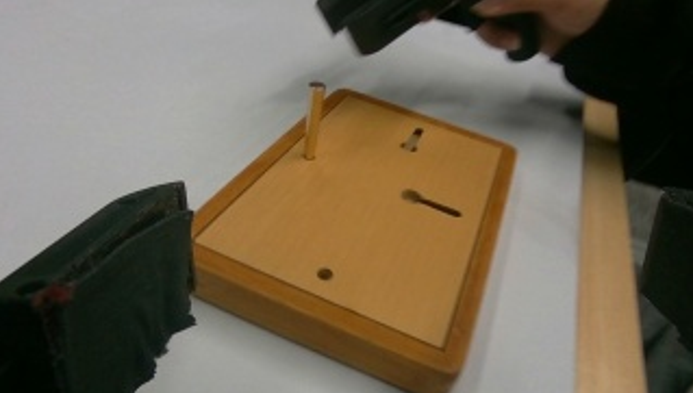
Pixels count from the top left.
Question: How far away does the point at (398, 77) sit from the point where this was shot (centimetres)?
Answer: The camera is 38.5 centimetres from the point at (398, 77).

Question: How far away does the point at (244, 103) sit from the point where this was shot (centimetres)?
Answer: The camera is 31.7 centimetres from the point at (244, 103).

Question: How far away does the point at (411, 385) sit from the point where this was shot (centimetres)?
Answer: The camera is 16.6 centimetres from the point at (411, 385).

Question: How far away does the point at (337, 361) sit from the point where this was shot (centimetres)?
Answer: The camera is 17.8 centimetres from the point at (337, 361).

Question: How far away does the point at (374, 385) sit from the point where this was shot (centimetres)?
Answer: The camera is 17.3 centimetres from the point at (374, 385).

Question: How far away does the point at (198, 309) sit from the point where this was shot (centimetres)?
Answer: The camera is 18.8 centimetres from the point at (198, 309).

